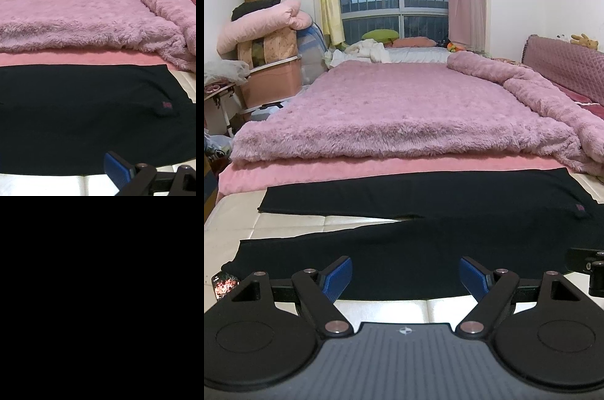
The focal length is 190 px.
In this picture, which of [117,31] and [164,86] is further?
[117,31]

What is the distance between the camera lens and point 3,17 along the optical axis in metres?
0.635

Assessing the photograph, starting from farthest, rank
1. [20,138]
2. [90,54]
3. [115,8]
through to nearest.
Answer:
[115,8]
[90,54]
[20,138]

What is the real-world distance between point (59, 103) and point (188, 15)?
1.977 feet

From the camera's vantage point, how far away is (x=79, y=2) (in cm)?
91.2

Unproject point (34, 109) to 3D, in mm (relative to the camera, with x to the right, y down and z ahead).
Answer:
(-144, 26, 436)

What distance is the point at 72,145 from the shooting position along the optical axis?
1.318 feet

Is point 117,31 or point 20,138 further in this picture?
point 117,31

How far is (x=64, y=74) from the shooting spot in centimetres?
56.6

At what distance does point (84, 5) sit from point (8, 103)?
2.152 feet

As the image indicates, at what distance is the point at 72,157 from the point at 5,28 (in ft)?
1.585

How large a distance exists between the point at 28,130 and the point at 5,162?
0.089m

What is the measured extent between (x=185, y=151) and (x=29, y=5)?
32.86 inches

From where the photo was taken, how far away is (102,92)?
20.77 inches

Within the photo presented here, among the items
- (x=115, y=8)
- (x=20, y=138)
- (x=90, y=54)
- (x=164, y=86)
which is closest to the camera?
(x=20, y=138)

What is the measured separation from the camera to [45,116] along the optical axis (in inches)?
16.98

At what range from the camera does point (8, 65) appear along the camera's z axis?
577mm

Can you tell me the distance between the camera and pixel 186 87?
619mm

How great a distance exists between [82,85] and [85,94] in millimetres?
38

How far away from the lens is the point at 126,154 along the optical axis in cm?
40.7

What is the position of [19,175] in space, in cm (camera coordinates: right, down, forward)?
(-14.7, 15.0, 34.0)

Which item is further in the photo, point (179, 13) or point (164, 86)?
point (179, 13)

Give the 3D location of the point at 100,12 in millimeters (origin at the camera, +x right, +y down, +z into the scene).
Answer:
(26, -367, 808)
